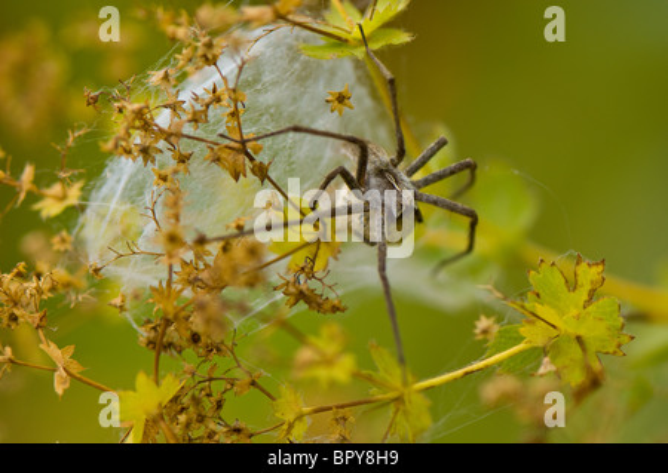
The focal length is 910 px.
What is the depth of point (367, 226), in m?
0.142
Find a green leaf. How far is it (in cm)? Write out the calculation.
Position in the image: (572, 321)
Opposite edges: (544, 261), (597, 383)
Size in the image = sqrt((597 - 544)^2 + (383 - 261)^2) = 133 px
Actual size ≈ 1.8 cm
Distance = focal length * actual size / size in the image = 910 * 1.8 / 133 = 12.3 cm
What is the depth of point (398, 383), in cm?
12.4
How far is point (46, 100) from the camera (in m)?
0.182
